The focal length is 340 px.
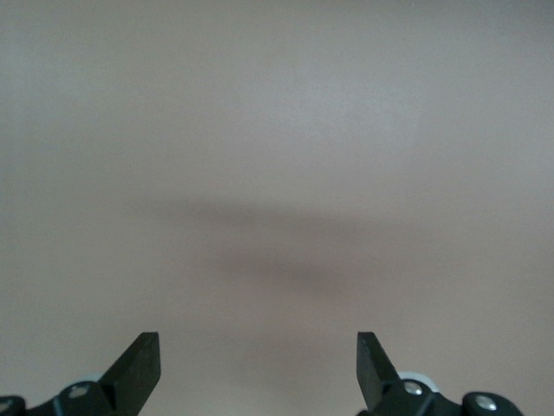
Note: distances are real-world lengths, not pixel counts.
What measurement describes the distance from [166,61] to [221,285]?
363 millimetres

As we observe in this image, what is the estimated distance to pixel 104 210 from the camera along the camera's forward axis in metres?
0.56

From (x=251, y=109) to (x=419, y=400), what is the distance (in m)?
0.47

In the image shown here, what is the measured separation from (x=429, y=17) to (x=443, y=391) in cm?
58.9

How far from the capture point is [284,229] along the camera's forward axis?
0.54 m

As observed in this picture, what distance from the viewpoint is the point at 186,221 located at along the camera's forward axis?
54.9cm

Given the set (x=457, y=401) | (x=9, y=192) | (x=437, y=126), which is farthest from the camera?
(x=9, y=192)

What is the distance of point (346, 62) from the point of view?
1.612ft

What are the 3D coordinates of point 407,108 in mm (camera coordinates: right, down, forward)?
(194, -146, 494)

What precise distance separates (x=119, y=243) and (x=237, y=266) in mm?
205

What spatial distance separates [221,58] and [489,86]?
1.292 feet

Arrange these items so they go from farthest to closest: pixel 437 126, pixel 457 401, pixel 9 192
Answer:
pixel 9 192
pixel 457 401
pixel 437 126

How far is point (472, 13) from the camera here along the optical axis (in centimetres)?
46.7

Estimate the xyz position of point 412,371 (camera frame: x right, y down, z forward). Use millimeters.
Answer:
(228, 275, 557)

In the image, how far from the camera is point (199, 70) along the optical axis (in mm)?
510

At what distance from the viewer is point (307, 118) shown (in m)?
0.51

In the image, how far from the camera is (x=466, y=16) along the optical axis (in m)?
0.47

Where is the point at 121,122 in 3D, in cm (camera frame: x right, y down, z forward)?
(-24.5, -13.6, 53.2)

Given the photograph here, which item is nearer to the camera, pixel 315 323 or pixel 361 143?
pixel 361 143

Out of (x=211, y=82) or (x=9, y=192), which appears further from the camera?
(x=9, y=192)

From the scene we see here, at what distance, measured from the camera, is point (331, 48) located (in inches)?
19.30

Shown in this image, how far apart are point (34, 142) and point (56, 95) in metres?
0.09
